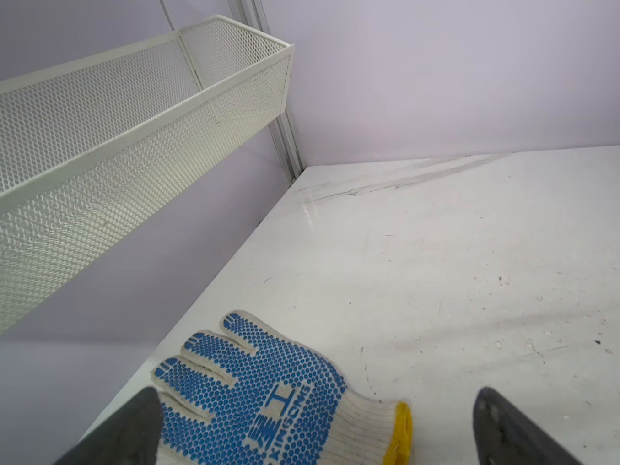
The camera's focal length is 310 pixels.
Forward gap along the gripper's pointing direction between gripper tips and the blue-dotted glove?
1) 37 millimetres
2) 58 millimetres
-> 2
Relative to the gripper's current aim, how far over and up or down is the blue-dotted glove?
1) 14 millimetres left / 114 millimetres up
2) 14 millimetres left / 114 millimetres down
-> 2
